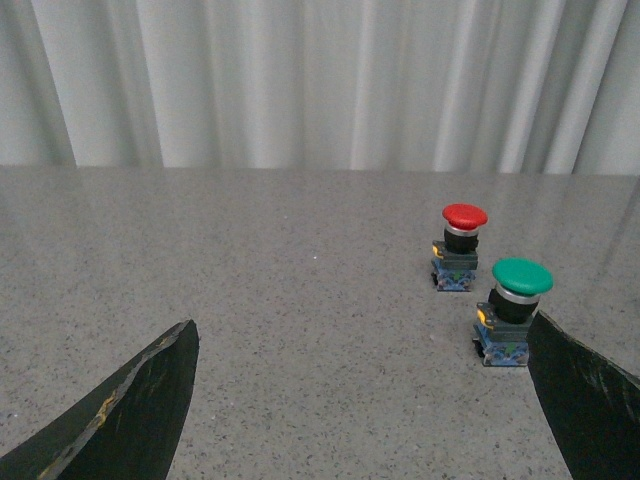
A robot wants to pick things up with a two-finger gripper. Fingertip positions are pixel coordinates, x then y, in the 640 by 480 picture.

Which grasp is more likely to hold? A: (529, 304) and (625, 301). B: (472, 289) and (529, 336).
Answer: B

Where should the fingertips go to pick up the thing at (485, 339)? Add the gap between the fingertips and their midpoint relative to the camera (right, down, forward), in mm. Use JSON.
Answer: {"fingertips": [[469, 295], [559, 322]], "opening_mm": 59, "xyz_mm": [134, 44, 277]}

